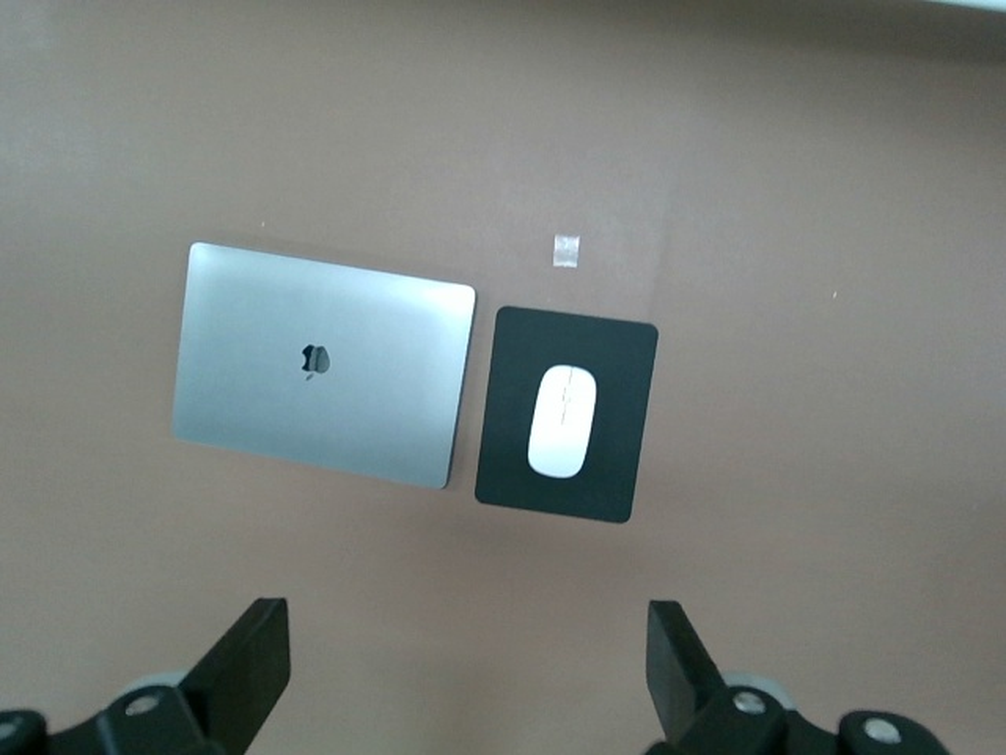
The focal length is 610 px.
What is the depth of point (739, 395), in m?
0.607
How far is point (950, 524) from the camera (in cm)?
60.6
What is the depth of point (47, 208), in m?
0.641
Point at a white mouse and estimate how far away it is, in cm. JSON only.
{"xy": [568, 392], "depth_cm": 61.7}
